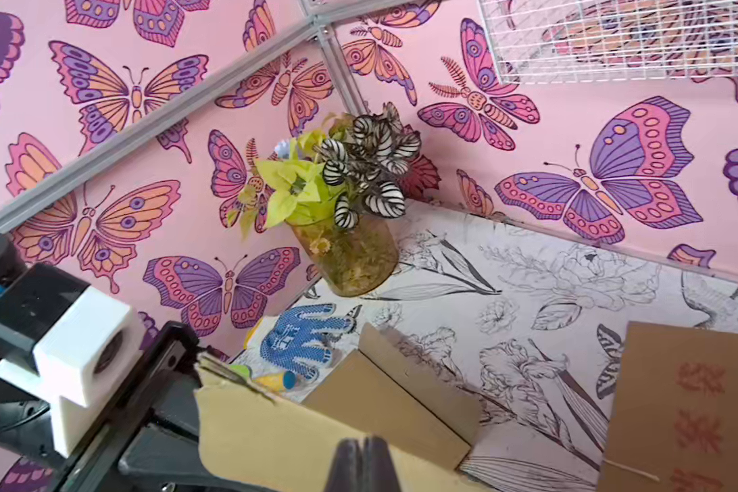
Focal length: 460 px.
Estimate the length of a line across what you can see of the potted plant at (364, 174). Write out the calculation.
Real size: about 24.9 cm
Edge pixels: (300, 242), (410, 128)
Apparent size = sqrt((410 - 300)^2 + (242 - 128)^2) = 158 px
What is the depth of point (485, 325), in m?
0.641
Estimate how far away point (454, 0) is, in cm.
64.4
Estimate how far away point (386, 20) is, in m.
0.765
